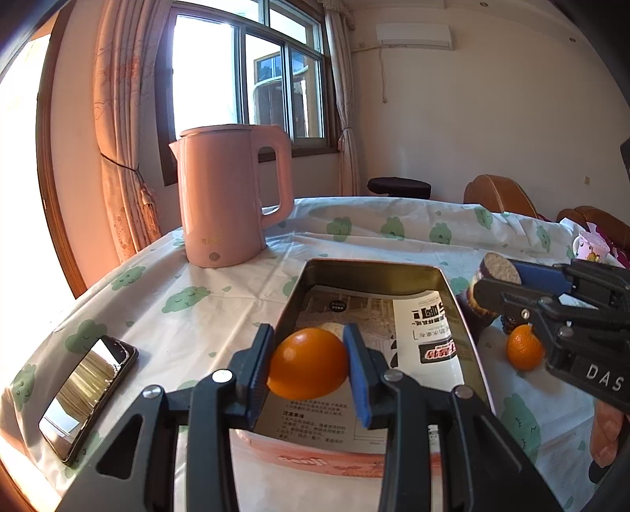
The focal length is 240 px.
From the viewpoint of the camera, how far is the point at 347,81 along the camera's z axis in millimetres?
1783

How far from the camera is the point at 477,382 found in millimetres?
118

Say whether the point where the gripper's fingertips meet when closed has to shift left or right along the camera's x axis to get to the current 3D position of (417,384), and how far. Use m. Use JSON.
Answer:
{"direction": "right", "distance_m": 0.038}

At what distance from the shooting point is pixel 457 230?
385mm

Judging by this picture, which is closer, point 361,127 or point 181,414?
point 181,414

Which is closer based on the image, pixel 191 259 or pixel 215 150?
pixel 215 150

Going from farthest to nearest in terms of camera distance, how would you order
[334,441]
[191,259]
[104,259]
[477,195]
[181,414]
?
[477,195]
[104,259]
[191,259]
[334,441]
[181,414]

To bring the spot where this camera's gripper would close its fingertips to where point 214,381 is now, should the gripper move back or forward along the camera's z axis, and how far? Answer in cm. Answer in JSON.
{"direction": "back", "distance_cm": 5.8}

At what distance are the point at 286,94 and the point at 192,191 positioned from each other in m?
1.720

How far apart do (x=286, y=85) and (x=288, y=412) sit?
2018mm

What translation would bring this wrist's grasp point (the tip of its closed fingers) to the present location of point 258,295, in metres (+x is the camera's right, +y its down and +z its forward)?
(-0.059, -0.003, 0.155)

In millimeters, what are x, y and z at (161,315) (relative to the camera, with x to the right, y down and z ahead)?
(-181, 57, 254)

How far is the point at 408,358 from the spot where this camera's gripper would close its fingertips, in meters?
0.114

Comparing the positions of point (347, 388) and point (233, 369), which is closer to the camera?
point (233, 369)

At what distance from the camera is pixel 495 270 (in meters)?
0.112

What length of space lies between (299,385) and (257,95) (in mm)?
1768

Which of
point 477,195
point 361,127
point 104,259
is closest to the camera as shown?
point 104,259

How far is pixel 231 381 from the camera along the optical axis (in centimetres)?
7.4

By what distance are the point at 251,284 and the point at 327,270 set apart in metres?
0.103

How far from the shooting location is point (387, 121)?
82.76 inches

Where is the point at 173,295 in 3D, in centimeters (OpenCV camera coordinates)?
(-18.2, 3.6, 28.8)

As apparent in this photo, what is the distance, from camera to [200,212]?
32.3cm

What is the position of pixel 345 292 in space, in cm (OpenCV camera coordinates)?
(4.3, 2.7, 27.6)

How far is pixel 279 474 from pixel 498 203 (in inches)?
60.69

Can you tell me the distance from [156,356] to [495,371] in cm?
32.8

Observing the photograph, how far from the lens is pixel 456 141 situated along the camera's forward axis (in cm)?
184.9

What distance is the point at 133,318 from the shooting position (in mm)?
246
